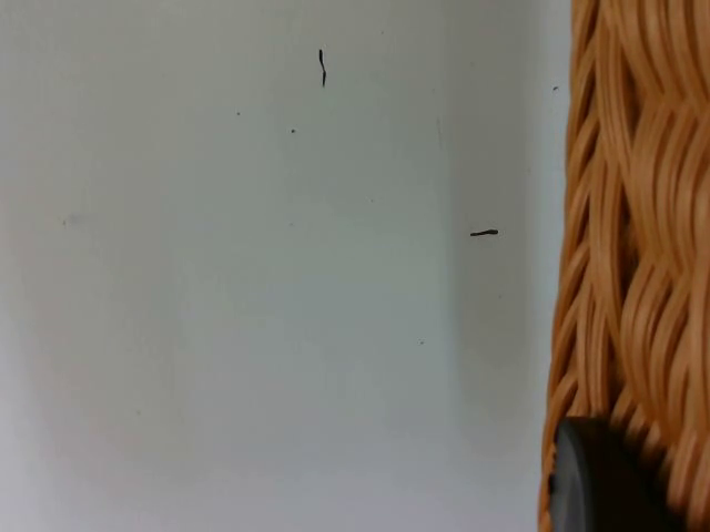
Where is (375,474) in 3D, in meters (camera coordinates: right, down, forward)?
(0.007, 0.086, 0.300)

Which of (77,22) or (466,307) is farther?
(466,307)

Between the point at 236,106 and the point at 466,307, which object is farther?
the point at 466,307

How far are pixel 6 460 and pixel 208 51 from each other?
163 millimetres

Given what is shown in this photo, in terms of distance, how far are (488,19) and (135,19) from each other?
14.2 centimetres

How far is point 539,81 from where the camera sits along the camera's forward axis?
30.2 centimetres

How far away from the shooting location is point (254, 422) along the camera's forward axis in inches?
10.87

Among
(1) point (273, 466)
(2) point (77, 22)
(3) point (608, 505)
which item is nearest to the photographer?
(3) point (608, 505)

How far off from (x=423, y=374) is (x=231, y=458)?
0.290 feet

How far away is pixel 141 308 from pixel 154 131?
65 mm

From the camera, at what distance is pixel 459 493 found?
0.316 meters

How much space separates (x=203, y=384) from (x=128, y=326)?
37 mm

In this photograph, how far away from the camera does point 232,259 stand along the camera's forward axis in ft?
0.863

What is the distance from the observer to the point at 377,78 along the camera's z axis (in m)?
0.269

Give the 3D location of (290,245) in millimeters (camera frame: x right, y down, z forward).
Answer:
(-28, -13, 269)

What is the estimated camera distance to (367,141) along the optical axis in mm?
272

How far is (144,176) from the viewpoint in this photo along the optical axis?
0.247 m

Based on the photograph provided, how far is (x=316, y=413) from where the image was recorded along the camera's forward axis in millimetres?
284

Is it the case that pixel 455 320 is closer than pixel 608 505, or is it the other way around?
pixel 608 505

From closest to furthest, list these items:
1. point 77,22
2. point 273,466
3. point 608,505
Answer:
point 608,505 < point 77,22 < point 273,466

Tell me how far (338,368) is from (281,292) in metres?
0.042

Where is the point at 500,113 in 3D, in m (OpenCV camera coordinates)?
(0.061, -0.072, 0.297)

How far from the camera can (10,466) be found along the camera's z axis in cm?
24.5
